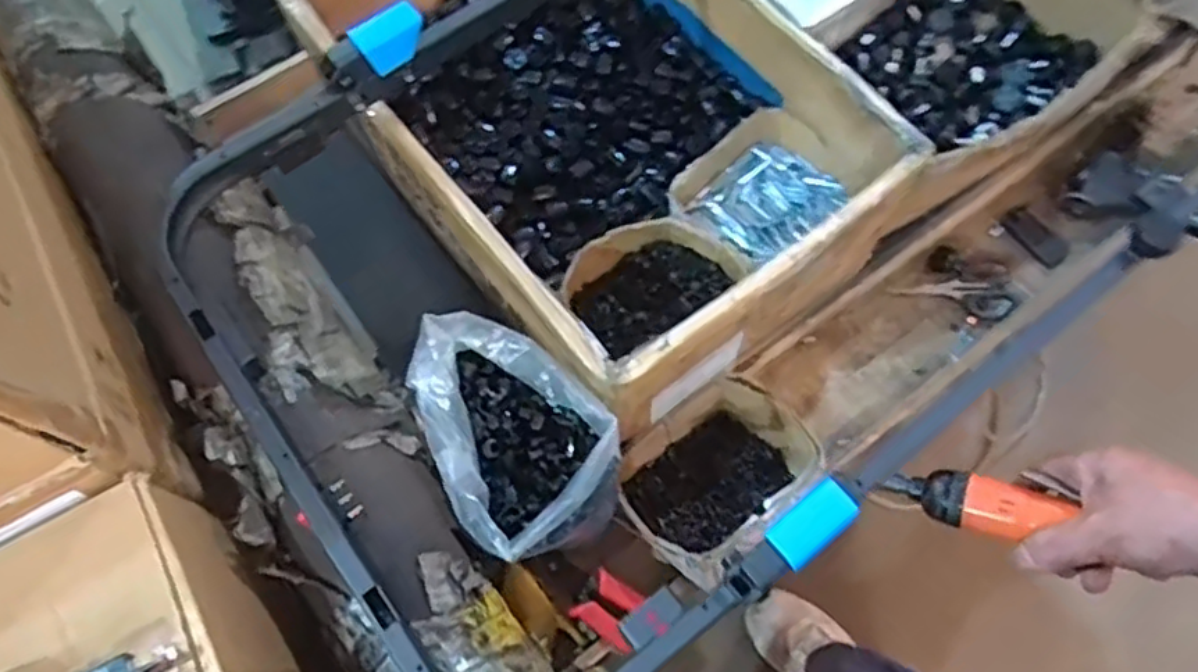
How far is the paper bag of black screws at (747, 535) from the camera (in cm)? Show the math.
Edges: (793, 412), (654, 556)
Real size ≈ 17.5 cm
Apparent size = √((793 − 654)² + (556 − 412)²) = 200 px
Focal length ≈ 820 px
Distance = focal length × real size ÷ apparent size = 820 × 17.5 ÷ 200 = 71.8 cm
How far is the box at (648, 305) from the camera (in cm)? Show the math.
Edges: (596, 344), (731, 247)
Real size ≈ 15.5 cm
Apparent size = √((731 − 596)² + (344 − 247)²) = 166 px
Distance = focal length × real size ÷ apparent size = 820 × 15.5 ÷ 166 = 76.6 cm
